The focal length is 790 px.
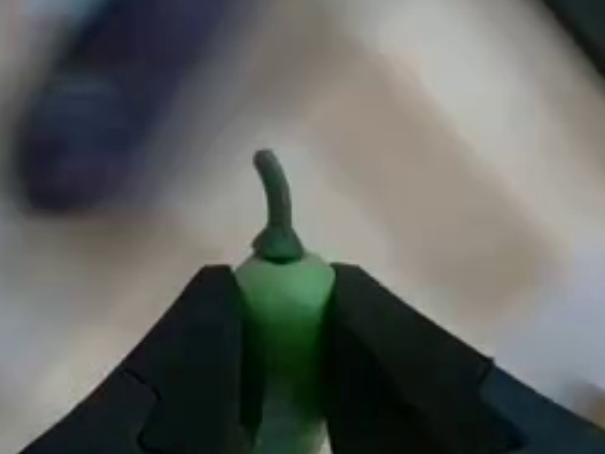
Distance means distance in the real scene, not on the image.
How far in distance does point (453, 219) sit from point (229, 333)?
20.0 cm

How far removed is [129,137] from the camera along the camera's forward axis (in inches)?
8.18

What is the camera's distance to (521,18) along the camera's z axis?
0.28 metres

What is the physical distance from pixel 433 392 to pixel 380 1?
0.697ft

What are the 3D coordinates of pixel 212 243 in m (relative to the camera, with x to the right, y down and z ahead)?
(-0.029, 0.005, 0.253)

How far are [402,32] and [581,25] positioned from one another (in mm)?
61

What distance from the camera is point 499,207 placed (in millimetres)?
279

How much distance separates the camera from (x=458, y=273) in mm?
276

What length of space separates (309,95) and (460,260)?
7.6 cm

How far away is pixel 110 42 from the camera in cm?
20.6

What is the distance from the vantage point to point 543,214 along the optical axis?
0.28 metres

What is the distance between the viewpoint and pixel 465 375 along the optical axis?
0.08m

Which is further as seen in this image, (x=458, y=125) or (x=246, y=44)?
(x=458, y=125)

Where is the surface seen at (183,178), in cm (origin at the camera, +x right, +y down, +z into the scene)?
(-3.9, -1.6, 25.0)

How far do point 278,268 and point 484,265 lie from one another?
188 millimetres

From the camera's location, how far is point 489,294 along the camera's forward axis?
0.28 metres

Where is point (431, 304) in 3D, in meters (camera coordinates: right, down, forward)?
(0.042, 0.026, 0.273)

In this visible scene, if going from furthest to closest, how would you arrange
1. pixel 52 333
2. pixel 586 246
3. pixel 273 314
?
pixel 586 246, pixel 52 333, pixel 273 314

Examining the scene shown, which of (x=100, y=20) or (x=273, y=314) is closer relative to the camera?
(x=273, y=314)

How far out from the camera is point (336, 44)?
0.26 meters

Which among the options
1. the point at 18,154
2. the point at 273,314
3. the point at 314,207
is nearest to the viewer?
the point at 273,314

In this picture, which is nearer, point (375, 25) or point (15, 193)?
point (15, 193)

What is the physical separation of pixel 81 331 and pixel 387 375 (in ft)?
0.59
